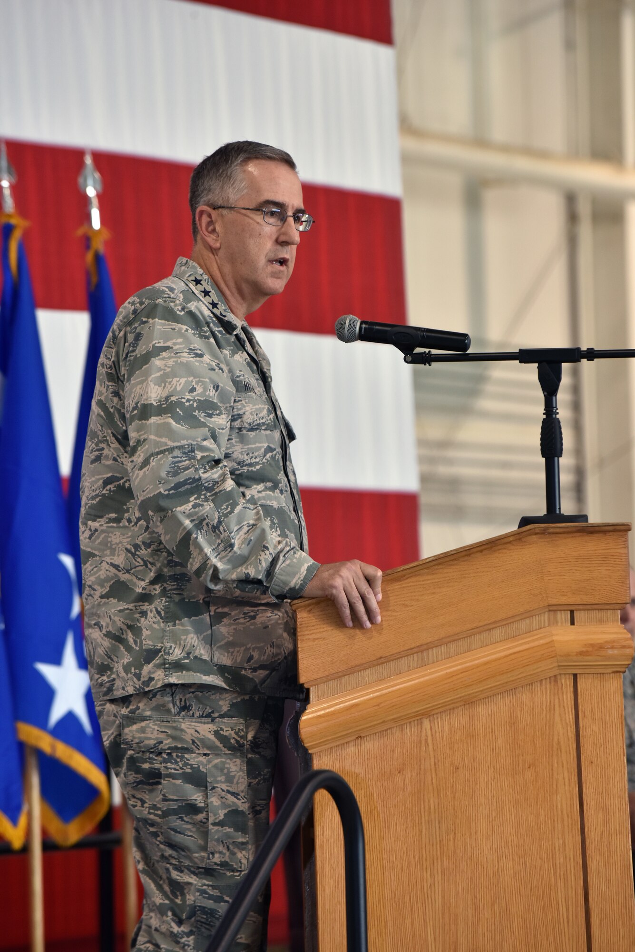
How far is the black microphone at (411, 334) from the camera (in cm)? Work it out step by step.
Opposite edges: (335, 327), (469, 348)
True span across the line of sight: about 19.8 cm
Apparent span = sqrt((469 - 335)^2 + (348 - 327)^2) = 136 px
Focal length: about 4440 px
Depth = focal length * true span / apparent span = 4440 * 19.8 / 136 = 646.4 cm
